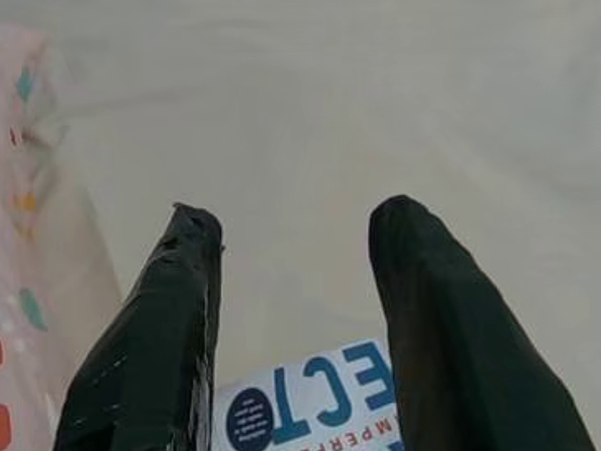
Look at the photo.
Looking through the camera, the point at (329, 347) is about 43cm away.
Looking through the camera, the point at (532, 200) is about 52cm away.
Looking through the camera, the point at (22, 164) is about 47cm away.
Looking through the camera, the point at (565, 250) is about 49cm away.
